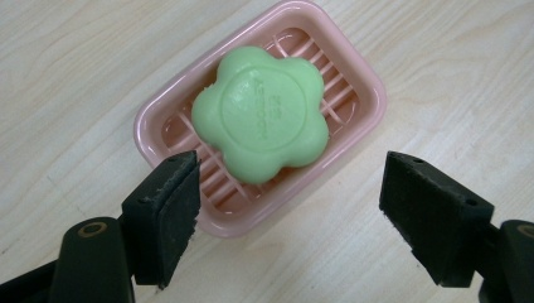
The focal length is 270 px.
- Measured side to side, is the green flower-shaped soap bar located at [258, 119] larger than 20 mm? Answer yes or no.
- Yes.
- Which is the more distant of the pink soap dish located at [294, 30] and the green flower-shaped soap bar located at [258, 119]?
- That's the pink soap dish.
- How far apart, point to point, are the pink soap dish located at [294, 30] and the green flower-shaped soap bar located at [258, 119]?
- Looks like 68 mm.
